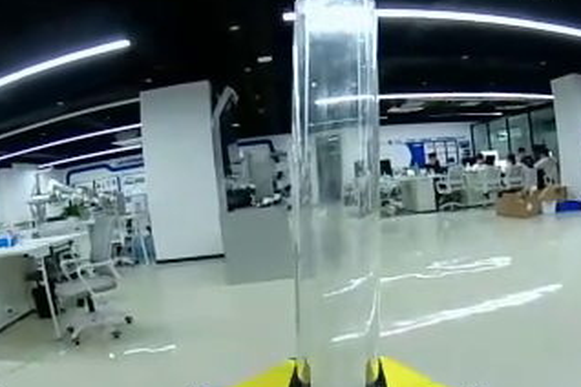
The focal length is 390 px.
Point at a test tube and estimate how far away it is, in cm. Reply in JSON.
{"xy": [333, 99], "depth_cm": 9.0}
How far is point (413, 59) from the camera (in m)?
5.14
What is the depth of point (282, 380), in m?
0.09
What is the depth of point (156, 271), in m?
4.36
